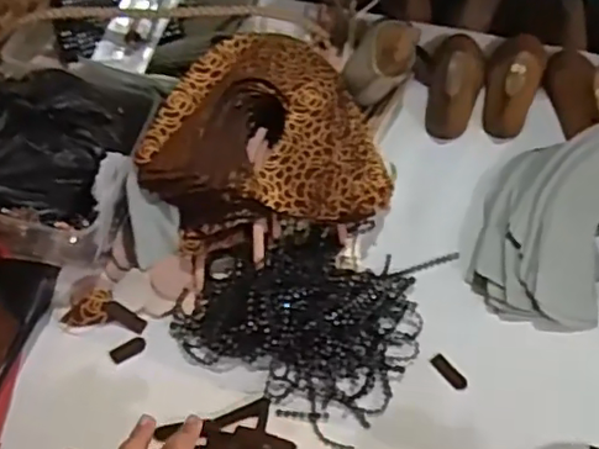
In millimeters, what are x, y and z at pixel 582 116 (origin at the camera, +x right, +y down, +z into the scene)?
(251, -96, 645)

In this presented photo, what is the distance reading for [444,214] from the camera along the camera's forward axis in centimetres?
62.1

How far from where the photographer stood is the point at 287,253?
0.565 metres

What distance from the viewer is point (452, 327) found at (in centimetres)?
55.2

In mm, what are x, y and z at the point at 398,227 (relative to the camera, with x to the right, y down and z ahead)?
(84, 3, 611)

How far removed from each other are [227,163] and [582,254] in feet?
0.961

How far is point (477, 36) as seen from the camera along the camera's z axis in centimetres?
74.6

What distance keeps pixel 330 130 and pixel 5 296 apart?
10.99 inches

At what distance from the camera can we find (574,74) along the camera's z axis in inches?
26.16

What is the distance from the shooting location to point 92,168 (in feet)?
1.800

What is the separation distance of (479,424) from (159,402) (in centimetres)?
22.7

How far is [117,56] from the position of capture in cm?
66.9

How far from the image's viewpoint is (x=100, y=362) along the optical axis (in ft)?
1.739

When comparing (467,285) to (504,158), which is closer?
(467,285)

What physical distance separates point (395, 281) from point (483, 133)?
19.7cm

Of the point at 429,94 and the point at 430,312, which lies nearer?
the point at 430,312

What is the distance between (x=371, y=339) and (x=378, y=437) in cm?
7.4

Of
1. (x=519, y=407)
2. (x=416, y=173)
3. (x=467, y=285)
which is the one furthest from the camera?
(x=416, y=173)

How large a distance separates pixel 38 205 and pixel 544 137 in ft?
1.498

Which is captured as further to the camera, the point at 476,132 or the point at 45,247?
the point at 476,132

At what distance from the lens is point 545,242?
577 mm

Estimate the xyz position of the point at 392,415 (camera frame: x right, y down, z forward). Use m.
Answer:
(0.065, 0.135, 0.507)

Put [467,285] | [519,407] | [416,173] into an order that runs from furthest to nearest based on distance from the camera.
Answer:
[416,173] → [467,285] → [519,407]
